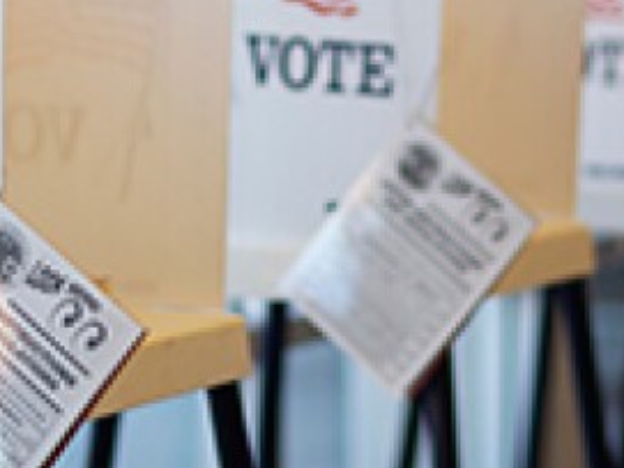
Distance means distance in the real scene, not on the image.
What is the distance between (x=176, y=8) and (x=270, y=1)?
16.9 inches

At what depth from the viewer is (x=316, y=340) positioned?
343cm

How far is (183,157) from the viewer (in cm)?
204

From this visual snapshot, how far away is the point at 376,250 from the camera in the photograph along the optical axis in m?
2.25

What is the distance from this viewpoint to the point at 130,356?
1748mm

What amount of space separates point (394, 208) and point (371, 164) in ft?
0.30

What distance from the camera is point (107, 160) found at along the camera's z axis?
2.02m

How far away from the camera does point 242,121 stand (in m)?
2.47

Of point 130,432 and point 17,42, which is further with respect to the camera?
point 130,432

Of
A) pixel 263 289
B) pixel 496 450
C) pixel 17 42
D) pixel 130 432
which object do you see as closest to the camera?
pixel 17 42

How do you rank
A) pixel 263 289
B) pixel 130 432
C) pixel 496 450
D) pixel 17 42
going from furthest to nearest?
1. pixel 496 450
2. pixel 130 432
3. pixel 263 289
4. pixel 17 42

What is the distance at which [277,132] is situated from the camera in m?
2.46

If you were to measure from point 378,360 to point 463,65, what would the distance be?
0.38 metres

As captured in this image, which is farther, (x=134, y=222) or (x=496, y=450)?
(x=496, y=450)

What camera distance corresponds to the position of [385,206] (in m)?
2.26

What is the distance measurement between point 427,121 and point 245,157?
17 cm

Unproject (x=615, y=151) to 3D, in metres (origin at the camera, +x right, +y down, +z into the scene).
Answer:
(0.35, -0.09, 3.11)

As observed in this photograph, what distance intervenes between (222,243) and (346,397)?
62.6 inches

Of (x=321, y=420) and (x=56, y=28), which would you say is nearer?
(x=56, y=28)

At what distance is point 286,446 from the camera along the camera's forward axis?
3.54 m

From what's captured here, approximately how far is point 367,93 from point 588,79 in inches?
29.3

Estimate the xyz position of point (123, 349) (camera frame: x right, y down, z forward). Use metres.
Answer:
(-0.12, 0.07, 1.74)

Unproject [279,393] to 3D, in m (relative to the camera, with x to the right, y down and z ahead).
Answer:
(-0.03, 0.17, 2.93)
